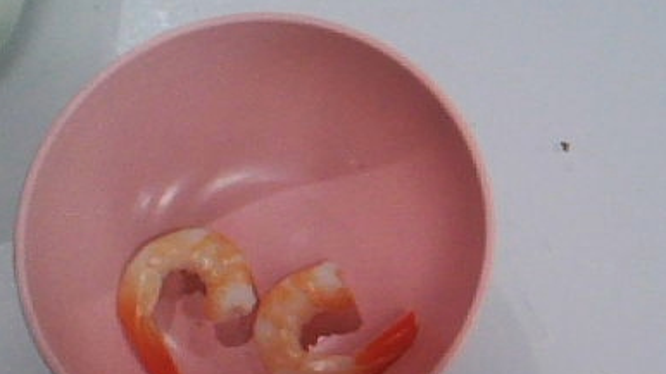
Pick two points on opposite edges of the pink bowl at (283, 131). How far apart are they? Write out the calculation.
Actual size ≈ 13.1 cm
Opposite edges: (46, 138), (464, 332)
Size in the image = √((464 - 46)² + (332 - 138)²) = 461 px
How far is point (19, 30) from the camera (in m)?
0.326
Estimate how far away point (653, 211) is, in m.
0.290
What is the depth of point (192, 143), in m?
0.280
